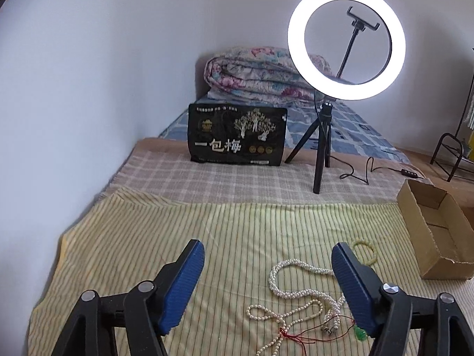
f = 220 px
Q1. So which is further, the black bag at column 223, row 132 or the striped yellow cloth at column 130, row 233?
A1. the black bag

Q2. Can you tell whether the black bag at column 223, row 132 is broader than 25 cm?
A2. no

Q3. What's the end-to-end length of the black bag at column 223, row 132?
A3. about 23.4 cm

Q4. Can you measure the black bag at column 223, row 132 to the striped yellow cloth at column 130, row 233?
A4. about 30.6 cm

